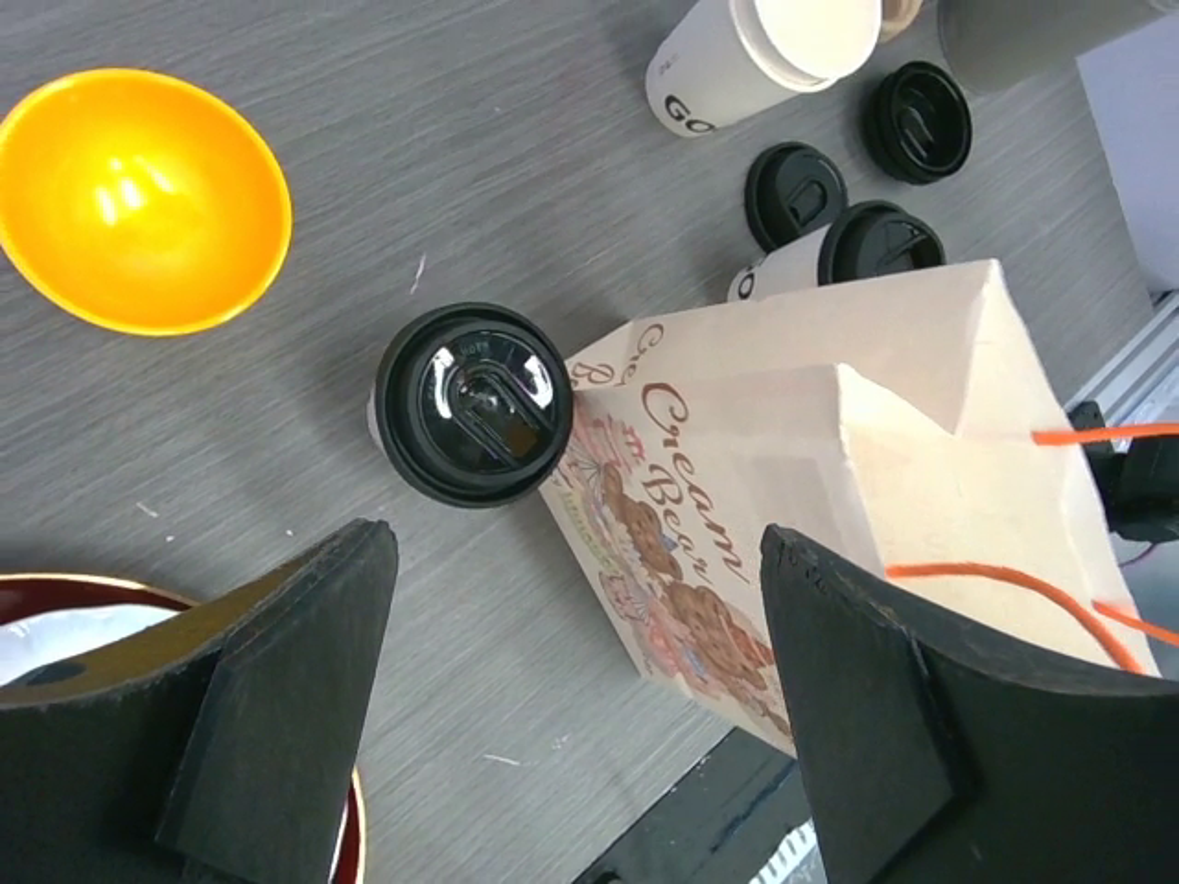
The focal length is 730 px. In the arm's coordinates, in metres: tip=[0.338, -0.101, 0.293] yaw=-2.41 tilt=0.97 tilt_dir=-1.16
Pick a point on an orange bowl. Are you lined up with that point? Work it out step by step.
Orange bowl: at (144, 201)
Spot straight below the gripper: (370, 489)
Error right in the picture ≈ -0.108 m
Error up in the picture ≈ 0.137 m
Picture right, in the arm's axes = (cos(yaw), sin(yaw)) = (cos(-2.41), sin(-2.41)) = (-0.744, -0.668)
Picture up, in the arm's axes = (-sin(yaw), cos(yaw)) = (0.668, -0.744)
Move = error right · picture right + error up · picture up = -0.108 · (-0.744, -0.668) + 0.137 · (0.668, -0.744) = (0.172, -0.030) m
New position = tip + move = (0.338, -0.101) + (0.172, -0.030) = (0.510, -0.131) m
Length of the move = √(0.172² + (-0.030)²) = 0.175 m
Lined up (within 0.02 m)? 0.175 ≥ 0.02, so no
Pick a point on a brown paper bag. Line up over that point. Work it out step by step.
Brown paper bag: at (861, 415)
Spot straight below the gripper: (370, 489)
Error right in the picture ≈ 0.093 m
Error up in the picture ≈ 0.028 m
Picture right, in the arm's axes = (cos(yaw), sin(yaw)) = (cos(-2.41), sin(-2.41)) = (-0.744, -0.668)
Picture up, in the arm's axes = (-sin(yaw), cos(yaw)) = (0.668, -0.744)
Move = error right · picture right + error up · picture up = 0.093 · (-0.744, -0.668) + 0.028 · (0.668, -0.744) = (-0.050, -0.083) m
New position = tip + move = (0.338, -0.101) + (-0.050, -0.083) = (0.288, -0.184) m
Length of the move = √((-0.050)² + (-0.083)²) = 0.097 m
Lined up already (within 0.02 m)? 0.097 ≥ 0.02, so no
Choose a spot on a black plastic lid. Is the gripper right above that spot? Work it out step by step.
Black plastic lid: at (874, 240)
Spot straight below the gripper: (370, 489)
Error right in the picture ≈ 0.250 m
Error up in the picture ≈ 0.138 m
Picture right, in the arm's axes = (cos(yaw), sin(yaw)) = (cos(-2.41), sin(-2.41)) = (-0.744, -0.668)
Picture up, in the arm's axes = (-sin(yaw), cos(yaw)) = (0.668, -0.744)
Move = error right · picture right + error up · picture up = 0.250 · (-0.744, -0.668) + 0.138 · (0.668, -0.744) = (-0.094, -0.270) m
New position = tip + move = (0.338, -0.101) + (-0.094, -0.270) = (0.244, -0.371) m
Length of the move = √((-0.094)² + (-0.270)²) = 0.286 m
Lined up (within 0.02 m)? 0.286 ≥ 0.02, so no
